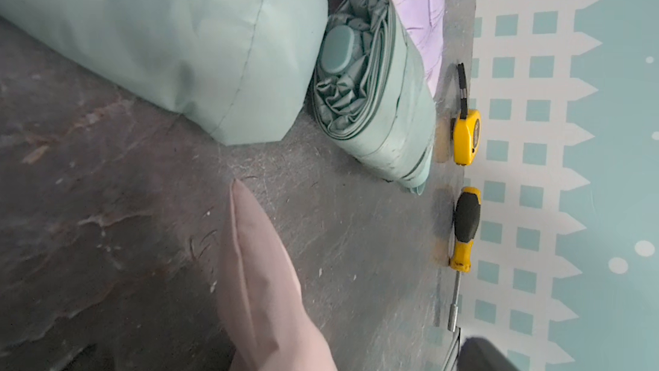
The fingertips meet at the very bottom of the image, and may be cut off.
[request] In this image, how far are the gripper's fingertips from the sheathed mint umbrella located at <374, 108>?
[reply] 11.0 cm.
